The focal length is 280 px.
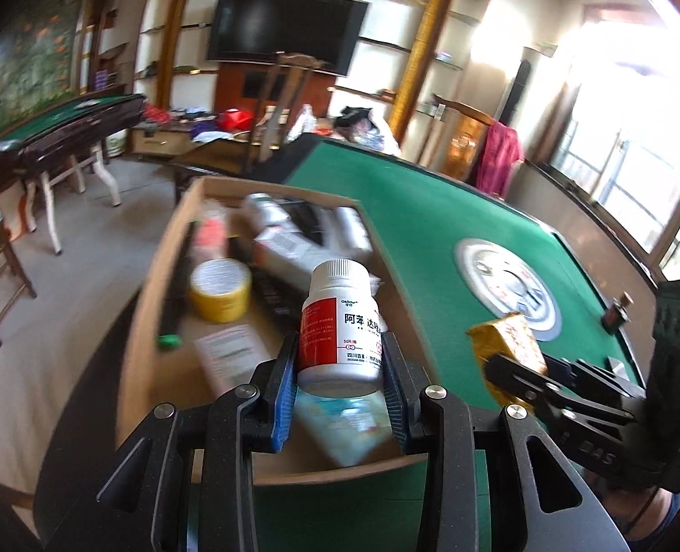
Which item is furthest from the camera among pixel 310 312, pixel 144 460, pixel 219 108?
pixel 219 108

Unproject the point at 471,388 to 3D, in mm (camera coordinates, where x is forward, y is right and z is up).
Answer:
(228, 127, -108)

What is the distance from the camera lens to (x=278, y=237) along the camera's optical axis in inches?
8.43

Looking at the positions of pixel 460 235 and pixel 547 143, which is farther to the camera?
pixel 547 143

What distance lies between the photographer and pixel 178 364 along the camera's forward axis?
164 mm

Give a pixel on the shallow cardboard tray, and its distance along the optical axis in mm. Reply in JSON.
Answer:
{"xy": [145, 341], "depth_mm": 147}

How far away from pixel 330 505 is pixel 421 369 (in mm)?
124

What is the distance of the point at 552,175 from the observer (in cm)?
150.2

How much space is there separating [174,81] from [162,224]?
1676mm

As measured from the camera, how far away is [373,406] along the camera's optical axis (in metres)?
0.168

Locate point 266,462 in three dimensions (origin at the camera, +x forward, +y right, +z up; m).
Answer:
(0.138, -0.045, -0.115)

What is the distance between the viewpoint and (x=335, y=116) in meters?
2.025

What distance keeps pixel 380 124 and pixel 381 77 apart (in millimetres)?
528

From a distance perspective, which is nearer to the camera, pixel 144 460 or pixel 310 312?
pixel 144 460

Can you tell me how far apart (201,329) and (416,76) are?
7.556ft

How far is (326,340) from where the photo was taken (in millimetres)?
96

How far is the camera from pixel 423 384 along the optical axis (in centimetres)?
8.3

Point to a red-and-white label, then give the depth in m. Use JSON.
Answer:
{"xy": [340, 328], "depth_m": 0.098}

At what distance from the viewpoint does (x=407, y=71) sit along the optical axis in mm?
1678
